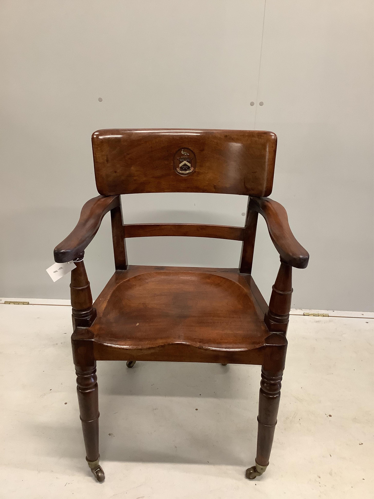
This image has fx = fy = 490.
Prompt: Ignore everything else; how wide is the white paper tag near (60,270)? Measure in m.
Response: 0.03

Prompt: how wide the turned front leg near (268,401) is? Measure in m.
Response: 0.05

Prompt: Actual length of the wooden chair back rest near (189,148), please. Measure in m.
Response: 0.55

